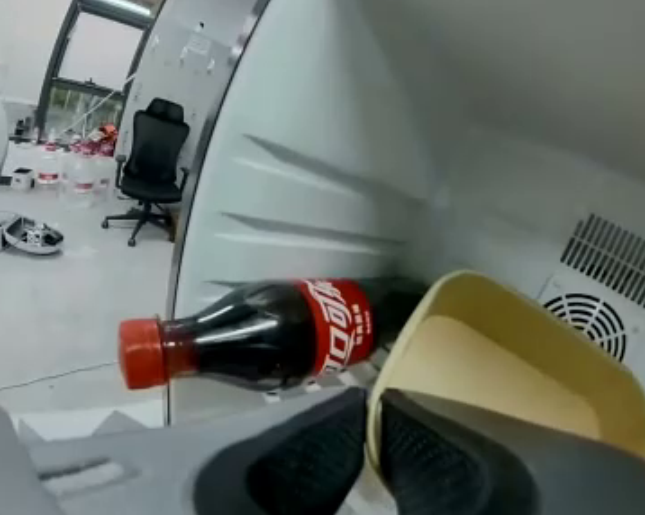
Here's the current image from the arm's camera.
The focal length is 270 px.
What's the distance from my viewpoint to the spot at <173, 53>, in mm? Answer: 2256 mm
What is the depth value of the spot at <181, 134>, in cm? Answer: 230.8 cm
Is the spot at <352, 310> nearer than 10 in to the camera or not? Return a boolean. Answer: true
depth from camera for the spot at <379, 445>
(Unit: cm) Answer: 9.9 cm
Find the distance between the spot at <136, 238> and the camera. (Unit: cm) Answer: 219.8 cm
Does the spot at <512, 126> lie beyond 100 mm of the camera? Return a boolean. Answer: true
